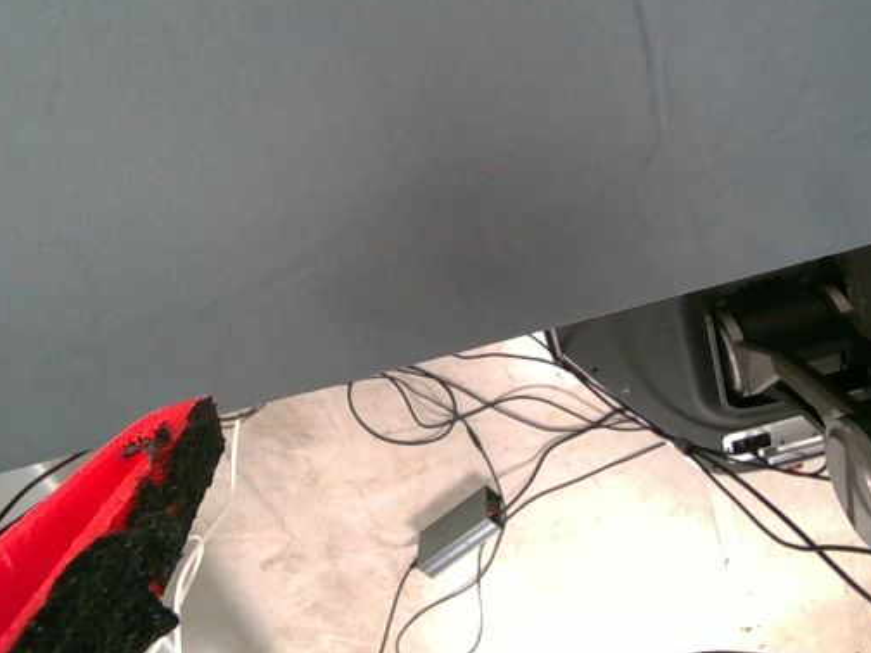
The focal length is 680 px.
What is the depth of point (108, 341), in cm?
31.5
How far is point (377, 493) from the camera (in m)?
1.654
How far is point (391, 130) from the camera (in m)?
0.280
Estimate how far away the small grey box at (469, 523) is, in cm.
173.3
